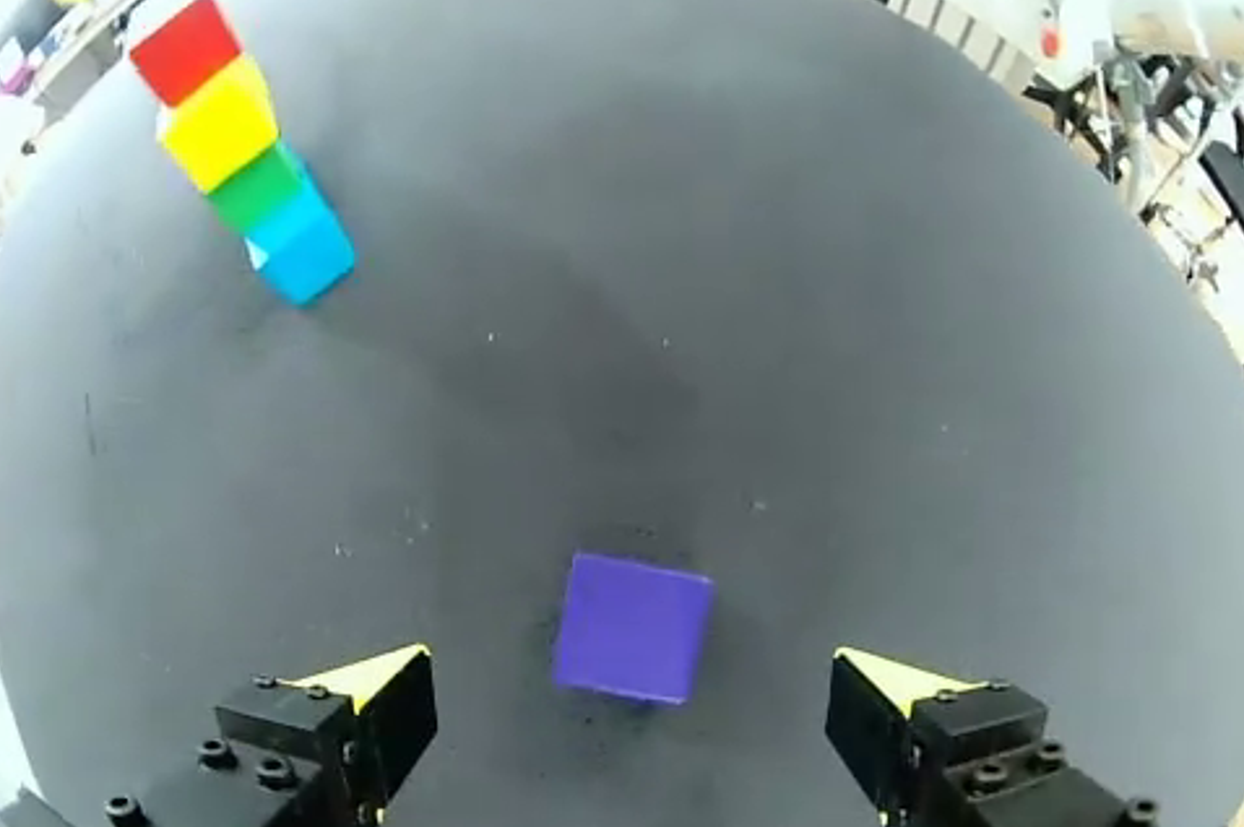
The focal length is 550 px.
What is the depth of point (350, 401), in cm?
16.4
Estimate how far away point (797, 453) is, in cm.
15.5
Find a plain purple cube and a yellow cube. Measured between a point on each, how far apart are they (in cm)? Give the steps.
Plain purple cube: at (631, 638), depth ≈ 11.4 cm
Yellow cube: at (219, 131), depth ≈ 10.5 cm
Offset in the image plane ≈ 18.1 cm
Depth offset = 11.4 − 10.5 = 0.9 cm
Straight-line distance = √(offset in the image plane² + depth offset²) = √(18.1² + 0.9²) = 18.1 cm
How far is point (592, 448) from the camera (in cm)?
15.7
